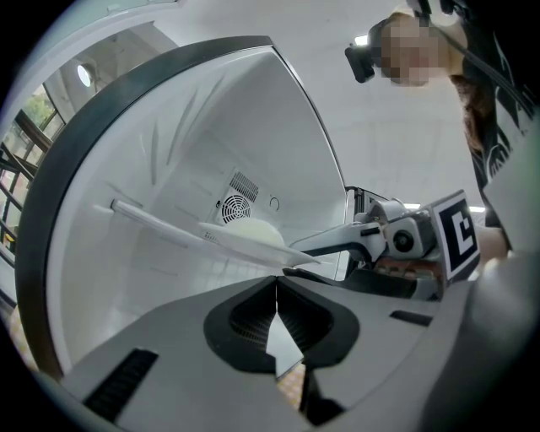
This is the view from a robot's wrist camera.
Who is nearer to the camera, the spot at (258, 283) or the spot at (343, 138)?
The spot at (258, 283)
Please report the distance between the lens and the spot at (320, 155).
Around 0.243 m
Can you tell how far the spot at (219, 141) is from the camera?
Around 0.262 m
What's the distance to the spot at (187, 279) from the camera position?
Around 0.218 m
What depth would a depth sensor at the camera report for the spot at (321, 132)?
Around 0.197 m
